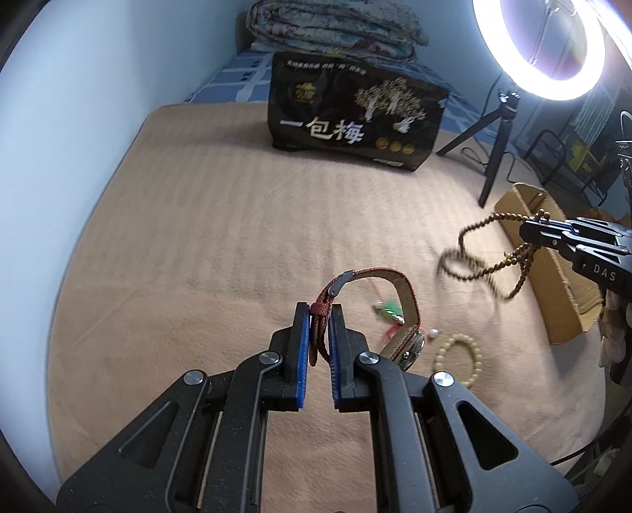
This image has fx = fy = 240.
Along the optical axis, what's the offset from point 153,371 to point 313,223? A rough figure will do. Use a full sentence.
The distance from the camera to point 313,223 exceeds that to point 153,371 by 11 cm.
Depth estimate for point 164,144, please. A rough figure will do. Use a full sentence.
Relative to the camera, point 164,144 sits at a depth of 31 cm.
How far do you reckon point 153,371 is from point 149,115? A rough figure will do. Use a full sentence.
Measured point to point, point 153,371 and point 149,115 are 44 cm apart.
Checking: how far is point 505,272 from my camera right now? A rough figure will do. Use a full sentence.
Point 505,272 lies at roughly 27 cm from the camera.
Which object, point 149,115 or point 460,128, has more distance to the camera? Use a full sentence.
Looking at point 149,115 and point 460,128, the one further back is point 460,128.
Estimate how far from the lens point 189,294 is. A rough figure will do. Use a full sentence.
Measured from the camera, point 189,294 is 20 cm away.
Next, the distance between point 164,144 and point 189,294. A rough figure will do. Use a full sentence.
The vector from point 164,144 to point 189,294 has a length of 27 cm.
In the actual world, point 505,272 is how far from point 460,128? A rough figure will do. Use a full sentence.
A string stretched from point 505,272 to point 460,128 would measure 48 cm.
